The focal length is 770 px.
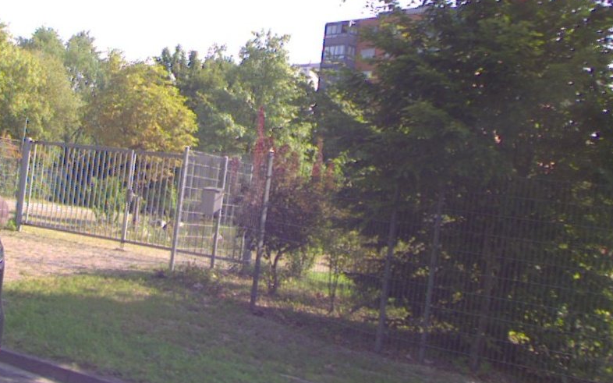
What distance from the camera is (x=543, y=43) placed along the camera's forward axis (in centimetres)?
714

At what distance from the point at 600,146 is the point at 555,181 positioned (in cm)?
54

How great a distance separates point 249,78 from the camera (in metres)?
34.3

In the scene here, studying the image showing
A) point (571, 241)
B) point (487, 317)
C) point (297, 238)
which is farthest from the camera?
point (297, 238)

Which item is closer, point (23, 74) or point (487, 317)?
point (487, 317)

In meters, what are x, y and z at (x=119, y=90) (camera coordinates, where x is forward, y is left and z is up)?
(25.29, 6.30, 3.28)

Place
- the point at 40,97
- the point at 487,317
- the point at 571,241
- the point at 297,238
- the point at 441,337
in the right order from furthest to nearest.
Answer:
1. the point at 40,97
2. the point at 297,238
3. the point at 441,337
4. the point at 571,241
5. the point at 487,317

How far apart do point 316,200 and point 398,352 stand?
3.48 meters

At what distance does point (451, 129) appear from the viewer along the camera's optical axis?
7295mm

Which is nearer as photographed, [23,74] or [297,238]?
[297,238]

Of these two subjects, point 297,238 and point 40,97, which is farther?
point 40,97

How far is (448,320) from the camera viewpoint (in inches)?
359

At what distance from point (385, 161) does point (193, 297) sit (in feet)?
12.6

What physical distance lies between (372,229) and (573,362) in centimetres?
247

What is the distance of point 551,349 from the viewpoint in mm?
8582

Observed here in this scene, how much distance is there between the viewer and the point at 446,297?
8.86 m

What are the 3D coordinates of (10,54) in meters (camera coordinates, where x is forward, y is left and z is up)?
(54.44, 21.89, 9.76)

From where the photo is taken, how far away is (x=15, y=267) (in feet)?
12.7

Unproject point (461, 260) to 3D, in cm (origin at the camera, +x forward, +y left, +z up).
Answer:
(880, -166, -72)

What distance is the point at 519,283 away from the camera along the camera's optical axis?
9.07m

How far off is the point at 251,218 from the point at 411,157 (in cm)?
457

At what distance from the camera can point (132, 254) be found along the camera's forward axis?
1563cm

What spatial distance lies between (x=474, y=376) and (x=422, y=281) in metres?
1.28
